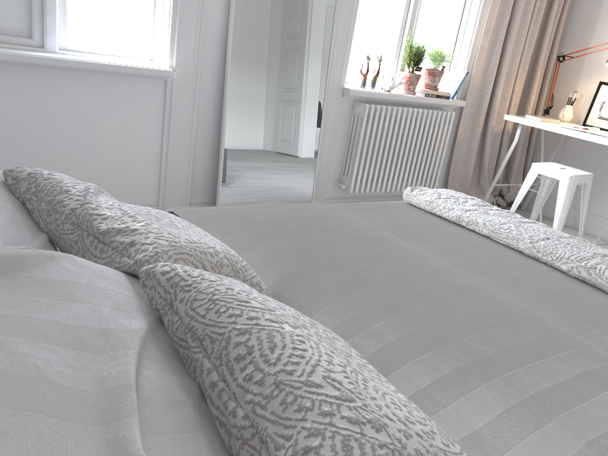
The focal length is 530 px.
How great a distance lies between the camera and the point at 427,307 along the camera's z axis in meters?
1.04

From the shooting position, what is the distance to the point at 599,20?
3.91 meters

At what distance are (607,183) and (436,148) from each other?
133 cm

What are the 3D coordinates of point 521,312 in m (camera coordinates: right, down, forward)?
(0.46, 0.18, 1.10)

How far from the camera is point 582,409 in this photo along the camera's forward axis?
0.82 m

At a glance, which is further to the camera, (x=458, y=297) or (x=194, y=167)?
(x=194, y=167)

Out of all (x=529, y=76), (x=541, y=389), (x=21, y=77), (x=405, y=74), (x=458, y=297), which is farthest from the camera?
(x=529, y=76)

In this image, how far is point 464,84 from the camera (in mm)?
3905

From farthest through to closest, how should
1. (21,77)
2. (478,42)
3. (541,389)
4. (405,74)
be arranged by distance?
1. (478,42)
2. (405,74)
3. (21,77)
4. (541,389)

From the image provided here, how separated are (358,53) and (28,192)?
9.22ft

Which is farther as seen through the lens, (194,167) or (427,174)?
(427,174)

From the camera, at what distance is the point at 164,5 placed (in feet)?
8.77

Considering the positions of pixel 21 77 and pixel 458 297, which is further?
pixel 21 77

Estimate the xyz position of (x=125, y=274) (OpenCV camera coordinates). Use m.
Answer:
(-0.28, 0.08, 0.83)

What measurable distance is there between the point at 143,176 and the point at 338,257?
1951 millimetres

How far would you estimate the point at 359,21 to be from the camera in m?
3.39

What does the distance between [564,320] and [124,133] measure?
7.48ft

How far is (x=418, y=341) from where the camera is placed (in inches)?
36.8

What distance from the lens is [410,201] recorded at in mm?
2010

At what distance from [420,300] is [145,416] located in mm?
644

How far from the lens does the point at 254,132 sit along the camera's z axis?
9.98 feet

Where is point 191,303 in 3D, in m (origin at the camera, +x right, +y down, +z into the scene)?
(-0.15, 0.10, 0.68)

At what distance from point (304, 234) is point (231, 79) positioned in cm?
177
